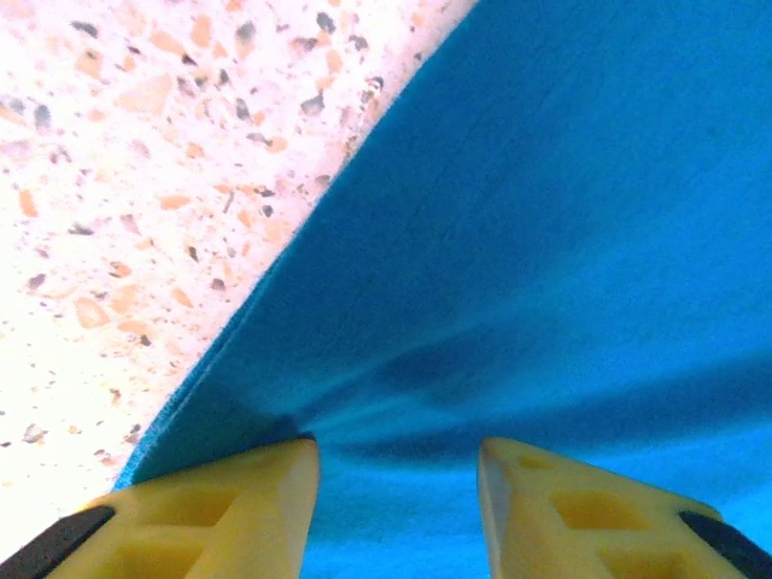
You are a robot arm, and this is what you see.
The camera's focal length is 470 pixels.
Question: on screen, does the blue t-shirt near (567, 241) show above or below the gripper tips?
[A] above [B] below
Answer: A

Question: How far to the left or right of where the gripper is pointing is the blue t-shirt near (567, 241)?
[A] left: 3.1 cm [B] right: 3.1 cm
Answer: B

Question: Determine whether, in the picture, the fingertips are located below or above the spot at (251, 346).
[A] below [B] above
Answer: A

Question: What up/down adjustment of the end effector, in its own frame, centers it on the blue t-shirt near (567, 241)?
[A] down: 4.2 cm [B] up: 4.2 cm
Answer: B

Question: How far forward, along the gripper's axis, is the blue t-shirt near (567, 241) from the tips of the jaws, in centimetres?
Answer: 1.3 cm

